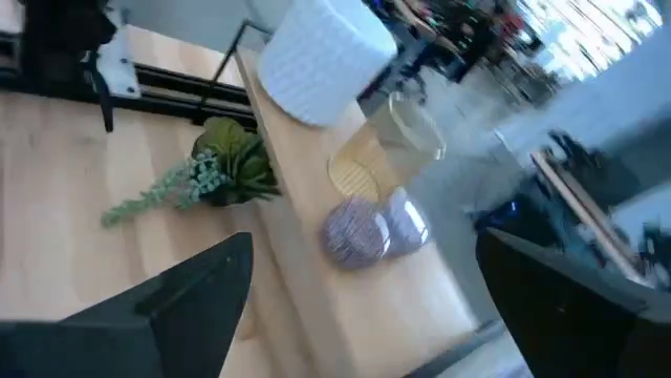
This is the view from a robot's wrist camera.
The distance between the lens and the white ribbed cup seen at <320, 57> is 0.352 m.
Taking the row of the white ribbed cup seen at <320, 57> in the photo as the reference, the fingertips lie below it.
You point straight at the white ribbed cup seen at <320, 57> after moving 0.027 m to the left and 0.059 m up.
